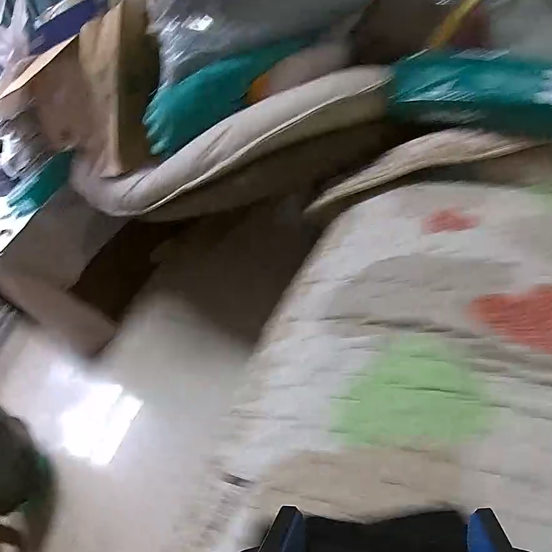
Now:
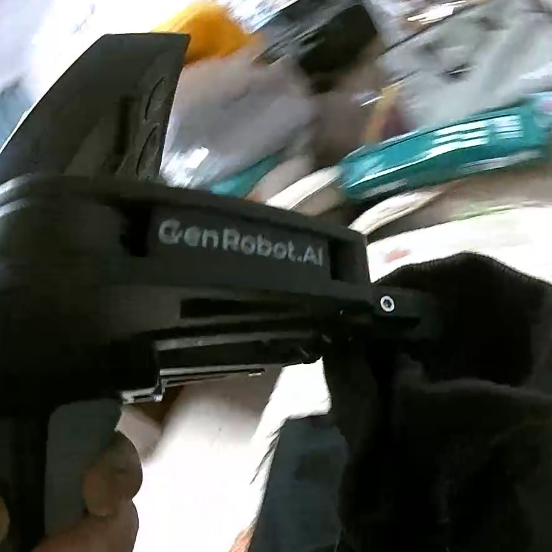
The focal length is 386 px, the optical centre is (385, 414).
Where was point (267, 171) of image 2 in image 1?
[291, 53]
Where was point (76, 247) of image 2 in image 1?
moved
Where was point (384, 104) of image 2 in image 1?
[463, 7]
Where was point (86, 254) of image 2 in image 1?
moved
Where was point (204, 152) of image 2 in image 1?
[209, 21]
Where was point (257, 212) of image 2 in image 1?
moved
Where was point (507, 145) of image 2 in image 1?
out of view
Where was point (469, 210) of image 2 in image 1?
out of view
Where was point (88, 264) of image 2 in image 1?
moved
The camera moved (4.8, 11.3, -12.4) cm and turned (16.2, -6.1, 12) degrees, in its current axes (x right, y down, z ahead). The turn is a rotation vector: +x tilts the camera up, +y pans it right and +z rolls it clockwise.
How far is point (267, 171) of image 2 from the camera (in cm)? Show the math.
Same point in image 1: (291, 53)
Lens distortion: too large to triangulate
Estimated depth: about 62.3 cm
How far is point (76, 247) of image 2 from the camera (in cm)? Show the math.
Same point in image 1: it moved, so can't triangulate
Estimated depth: about 4.3 cm
